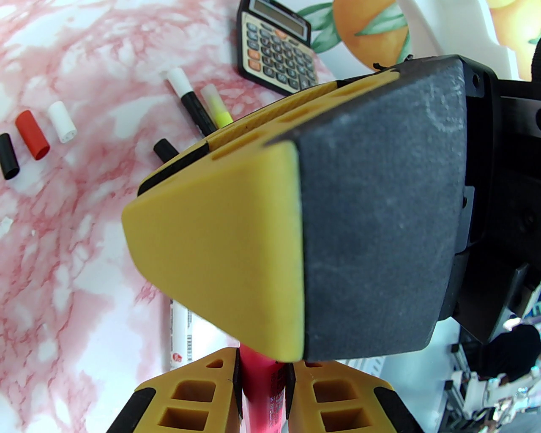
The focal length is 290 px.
Q: Under the rule 'ignore the pink highlighter pen at (263, 375) unless it is the nearer of it and the yellow highlighter at (220, 115) to the lens', is the pink highlighter pen at (263, 375) ignored?
A: no
Q: Suppose you skip the yellow highlighter at (220, 115) except when it is nearer the camera than the pink highlighter pen at (263, 375). Do you skip the yellow highlighter at (220, 115)?
A: yes
